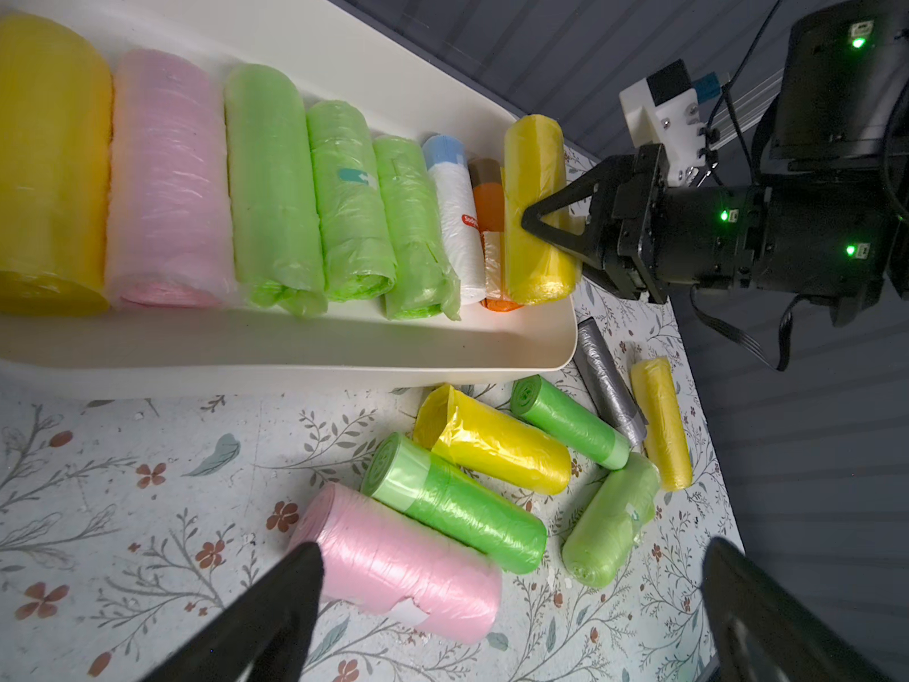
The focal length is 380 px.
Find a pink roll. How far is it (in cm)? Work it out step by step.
Pixel: (398, 568)
Edges: (298, 525), (493, 622)
Size in the image = sqrt((493 - 298)^2 + (622 - 525)^2) = 218 px
True size ≈ 13.6 cm
Distance from the camera = focal length * true size / size in the image = 380 * 13.6 / 218 = 23.7 cm
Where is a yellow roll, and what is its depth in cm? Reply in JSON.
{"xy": [473, 435], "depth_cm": 28.4}
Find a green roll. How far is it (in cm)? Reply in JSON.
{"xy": [542, 405], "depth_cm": 35.6}
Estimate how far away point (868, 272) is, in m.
0.183
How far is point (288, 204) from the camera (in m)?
0.235
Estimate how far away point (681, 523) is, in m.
0.518
